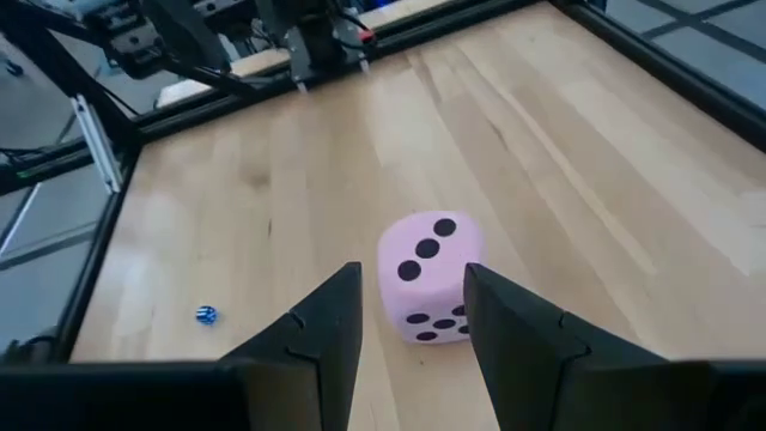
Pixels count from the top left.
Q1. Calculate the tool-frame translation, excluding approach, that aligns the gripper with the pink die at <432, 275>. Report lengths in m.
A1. 0.025 m to the right, 0.080 m down

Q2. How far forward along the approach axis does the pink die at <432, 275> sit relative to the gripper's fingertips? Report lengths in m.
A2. 0.141 m

